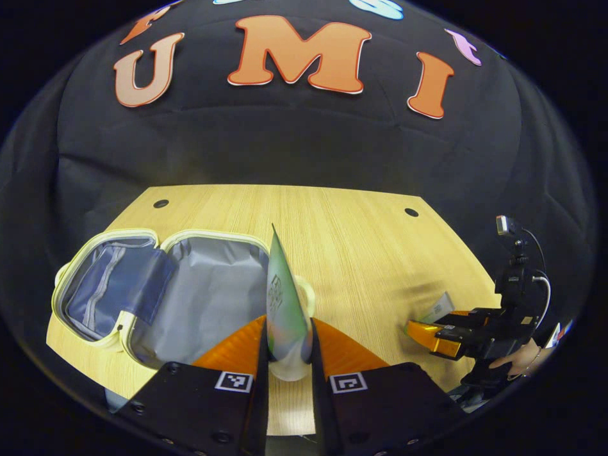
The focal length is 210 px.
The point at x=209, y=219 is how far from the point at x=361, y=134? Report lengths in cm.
Around 54.0 cm.
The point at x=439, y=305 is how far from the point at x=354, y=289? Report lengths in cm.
Around 17.1 cm.
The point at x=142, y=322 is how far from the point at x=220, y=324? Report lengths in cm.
Around 13.3 cm.
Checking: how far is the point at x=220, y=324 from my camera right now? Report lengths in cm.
Around 27.8 cm.
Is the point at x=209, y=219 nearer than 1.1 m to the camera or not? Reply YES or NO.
YES.
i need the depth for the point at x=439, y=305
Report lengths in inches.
Around 10.1 in.
